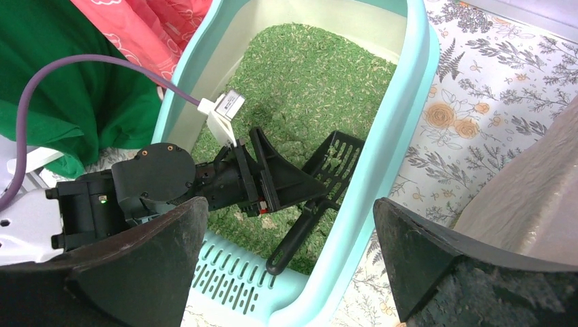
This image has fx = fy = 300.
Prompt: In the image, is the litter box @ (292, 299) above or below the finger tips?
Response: below

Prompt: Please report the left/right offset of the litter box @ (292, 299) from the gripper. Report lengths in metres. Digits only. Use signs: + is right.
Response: +0.001

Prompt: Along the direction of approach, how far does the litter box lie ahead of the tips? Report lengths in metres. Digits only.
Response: 0.014

